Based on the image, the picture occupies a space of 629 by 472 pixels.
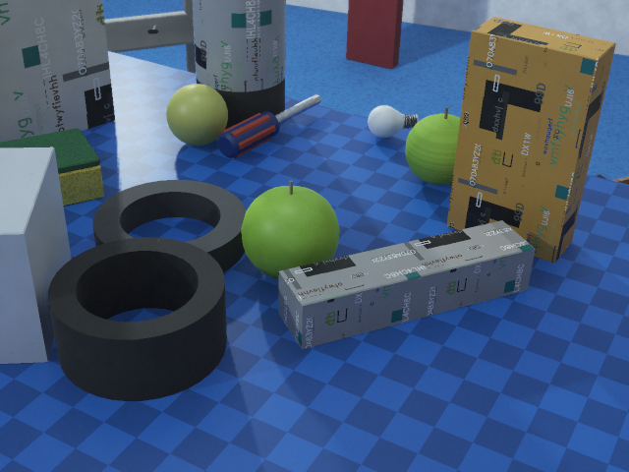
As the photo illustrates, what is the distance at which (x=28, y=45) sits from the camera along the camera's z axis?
0.76 m

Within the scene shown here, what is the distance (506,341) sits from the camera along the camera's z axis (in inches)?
22.88

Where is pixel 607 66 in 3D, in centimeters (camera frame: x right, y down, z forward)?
(20.4, -11.8, 60.1)

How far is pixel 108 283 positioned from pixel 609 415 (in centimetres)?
33.0

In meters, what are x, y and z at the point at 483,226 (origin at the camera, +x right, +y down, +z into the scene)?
(0.123, -0.007, 0.633)

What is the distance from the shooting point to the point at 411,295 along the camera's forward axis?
584 millimetres

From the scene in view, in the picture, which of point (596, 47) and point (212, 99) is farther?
point (212, 99)

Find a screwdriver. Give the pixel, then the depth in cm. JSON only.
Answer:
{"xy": [258, 129], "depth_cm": 79.8}

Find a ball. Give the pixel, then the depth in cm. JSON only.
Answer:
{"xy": [197, 114], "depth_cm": 77.4}

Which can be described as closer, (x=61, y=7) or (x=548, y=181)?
(x=548, y=181)

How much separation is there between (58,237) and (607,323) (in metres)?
0.38

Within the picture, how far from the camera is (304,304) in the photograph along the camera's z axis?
1.802 feet

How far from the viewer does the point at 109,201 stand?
676mm

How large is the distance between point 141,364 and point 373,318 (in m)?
0.16

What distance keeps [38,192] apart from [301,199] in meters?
0.18

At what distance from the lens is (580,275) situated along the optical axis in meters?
0.65

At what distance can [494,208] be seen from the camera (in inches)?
26.33

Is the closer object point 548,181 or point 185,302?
point 185,302

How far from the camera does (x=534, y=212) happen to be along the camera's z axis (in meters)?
0.65
